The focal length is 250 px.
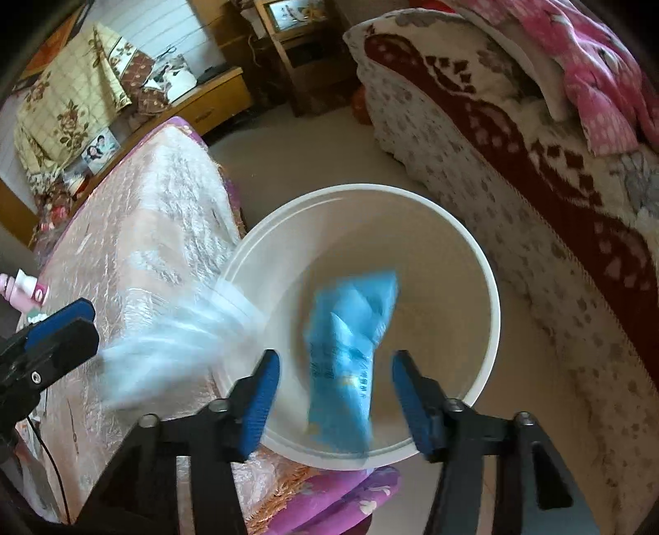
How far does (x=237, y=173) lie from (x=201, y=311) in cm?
102.4

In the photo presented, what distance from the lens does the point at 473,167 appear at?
37.0 centimetres

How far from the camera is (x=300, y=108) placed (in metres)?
1.061

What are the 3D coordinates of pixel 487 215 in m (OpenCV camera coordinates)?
(0.312, -0.155, 0.424)

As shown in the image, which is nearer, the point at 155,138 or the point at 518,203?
the point at 518,203

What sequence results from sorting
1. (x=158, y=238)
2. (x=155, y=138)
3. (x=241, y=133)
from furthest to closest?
(x=241, y=133) → (x=155, y=138) → (x=158, y=238)

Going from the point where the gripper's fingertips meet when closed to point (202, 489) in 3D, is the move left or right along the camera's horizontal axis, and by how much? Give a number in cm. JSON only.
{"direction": "left", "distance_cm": 3.2}

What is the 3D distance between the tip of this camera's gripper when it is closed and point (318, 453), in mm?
93

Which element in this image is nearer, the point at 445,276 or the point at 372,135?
the point at 445,276

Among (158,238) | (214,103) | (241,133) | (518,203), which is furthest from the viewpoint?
(241,133)

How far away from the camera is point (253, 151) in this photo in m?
1.078

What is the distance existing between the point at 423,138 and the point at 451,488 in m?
0.630

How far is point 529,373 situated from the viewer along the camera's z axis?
0.417 meters

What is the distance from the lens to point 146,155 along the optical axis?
0.351 meters

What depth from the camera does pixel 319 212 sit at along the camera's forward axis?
27.4 cm

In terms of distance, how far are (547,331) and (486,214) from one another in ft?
1.038

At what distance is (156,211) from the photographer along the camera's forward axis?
9.71 inches

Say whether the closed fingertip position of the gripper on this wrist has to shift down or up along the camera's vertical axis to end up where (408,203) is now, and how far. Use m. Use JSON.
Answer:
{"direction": "up", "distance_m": 0.124}

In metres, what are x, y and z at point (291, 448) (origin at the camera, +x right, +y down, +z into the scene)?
(-0.031, 0.120, 0.167)

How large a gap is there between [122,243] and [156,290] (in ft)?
0.288

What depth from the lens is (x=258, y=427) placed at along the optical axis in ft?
0.263

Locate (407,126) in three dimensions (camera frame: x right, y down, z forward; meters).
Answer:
(0.190, -0.414, 0.516)

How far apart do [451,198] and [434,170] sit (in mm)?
81

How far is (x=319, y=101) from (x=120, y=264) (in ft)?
4.068

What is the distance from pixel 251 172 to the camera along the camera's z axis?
994 millimetres

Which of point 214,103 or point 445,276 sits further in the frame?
point 214,103

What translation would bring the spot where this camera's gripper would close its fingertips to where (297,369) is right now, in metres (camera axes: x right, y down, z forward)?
(-0.052, 0.078, 0.235)
